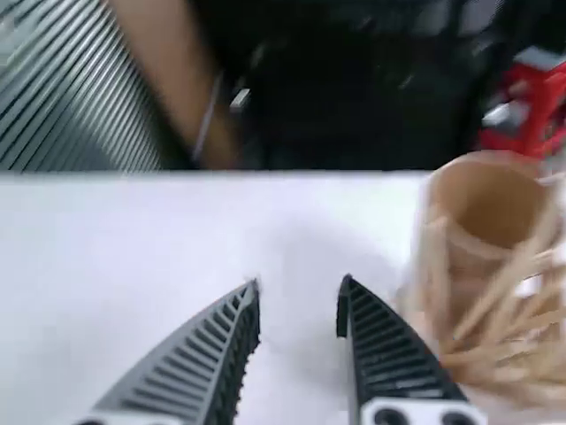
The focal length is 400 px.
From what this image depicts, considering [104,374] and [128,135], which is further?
[128,135]

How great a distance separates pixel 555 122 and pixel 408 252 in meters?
1.534

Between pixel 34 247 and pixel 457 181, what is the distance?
443 millimetres

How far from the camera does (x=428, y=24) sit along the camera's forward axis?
607 mm

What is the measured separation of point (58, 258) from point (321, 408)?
32.0cm

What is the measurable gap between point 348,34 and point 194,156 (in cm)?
84.2

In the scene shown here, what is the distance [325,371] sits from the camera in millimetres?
340

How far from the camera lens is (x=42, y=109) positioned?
83.2 cm

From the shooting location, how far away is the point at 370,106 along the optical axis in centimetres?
75.5

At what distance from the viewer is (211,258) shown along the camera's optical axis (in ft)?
1.404

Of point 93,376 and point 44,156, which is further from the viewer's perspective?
point 44,156

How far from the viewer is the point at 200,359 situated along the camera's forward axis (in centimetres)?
9.1

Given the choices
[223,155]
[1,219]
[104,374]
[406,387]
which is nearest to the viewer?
[406,387]

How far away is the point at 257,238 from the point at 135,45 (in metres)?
0.820

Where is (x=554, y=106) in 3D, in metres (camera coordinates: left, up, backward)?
(-0.901, 0.354, -1.324)

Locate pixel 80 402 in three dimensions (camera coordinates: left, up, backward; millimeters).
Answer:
(171, -159, -338)

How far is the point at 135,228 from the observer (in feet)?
1.519

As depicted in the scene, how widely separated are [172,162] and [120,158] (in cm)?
23.8

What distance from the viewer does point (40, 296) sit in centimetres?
41.1

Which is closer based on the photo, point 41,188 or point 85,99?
point 41,188

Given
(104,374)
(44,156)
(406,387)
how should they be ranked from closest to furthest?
1. (406,387)
2. (104,374)
3. (44,156)

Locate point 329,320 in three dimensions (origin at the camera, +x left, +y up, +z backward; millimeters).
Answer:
(-43, -99, -370)

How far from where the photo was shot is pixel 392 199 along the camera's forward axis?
465mm
